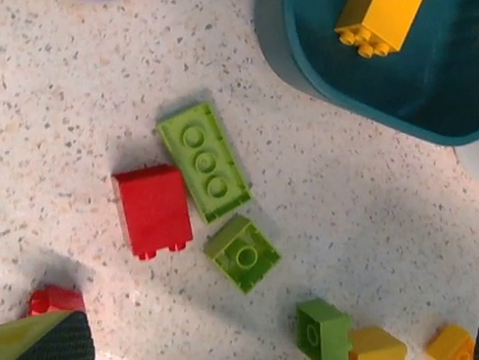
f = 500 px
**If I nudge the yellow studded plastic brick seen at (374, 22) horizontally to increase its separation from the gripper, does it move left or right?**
Right.

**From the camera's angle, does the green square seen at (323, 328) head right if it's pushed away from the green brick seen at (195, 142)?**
Yes.

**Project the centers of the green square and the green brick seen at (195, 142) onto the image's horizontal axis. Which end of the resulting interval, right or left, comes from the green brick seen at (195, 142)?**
Left.

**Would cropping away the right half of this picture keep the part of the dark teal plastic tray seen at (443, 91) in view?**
No.

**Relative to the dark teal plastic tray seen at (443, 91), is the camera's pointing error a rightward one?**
No.

